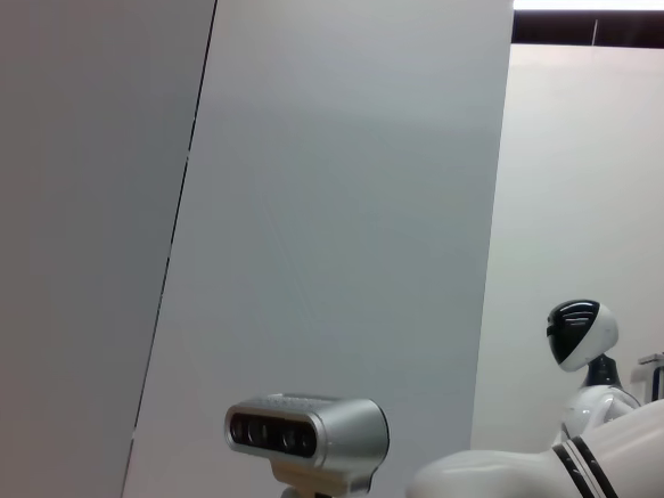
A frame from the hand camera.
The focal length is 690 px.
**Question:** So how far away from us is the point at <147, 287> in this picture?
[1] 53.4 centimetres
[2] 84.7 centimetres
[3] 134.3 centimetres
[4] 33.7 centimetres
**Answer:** [2]

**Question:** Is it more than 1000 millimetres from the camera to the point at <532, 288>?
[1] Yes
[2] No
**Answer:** [1]

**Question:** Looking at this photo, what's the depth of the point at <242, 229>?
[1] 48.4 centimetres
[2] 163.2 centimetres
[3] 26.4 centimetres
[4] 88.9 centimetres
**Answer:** [4]

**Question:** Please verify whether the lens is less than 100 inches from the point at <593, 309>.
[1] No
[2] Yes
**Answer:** [2]

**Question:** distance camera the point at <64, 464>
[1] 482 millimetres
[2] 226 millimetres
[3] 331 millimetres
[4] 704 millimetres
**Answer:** [4]

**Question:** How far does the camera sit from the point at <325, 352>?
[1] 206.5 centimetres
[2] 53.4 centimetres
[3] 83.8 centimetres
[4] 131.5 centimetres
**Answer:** [3]

